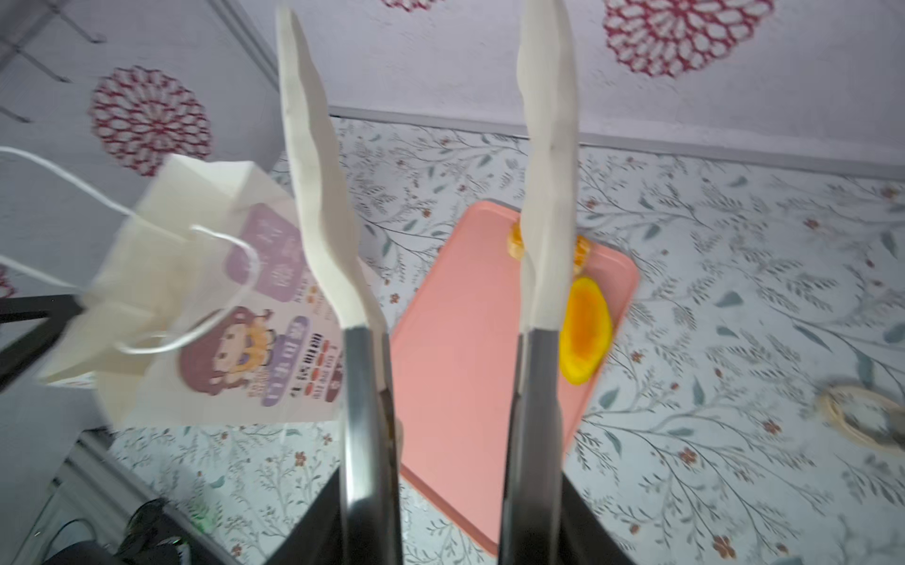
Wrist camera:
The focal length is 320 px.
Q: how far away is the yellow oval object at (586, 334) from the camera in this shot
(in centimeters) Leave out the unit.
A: 37.9
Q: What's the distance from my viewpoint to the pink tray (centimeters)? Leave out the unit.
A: 45.0
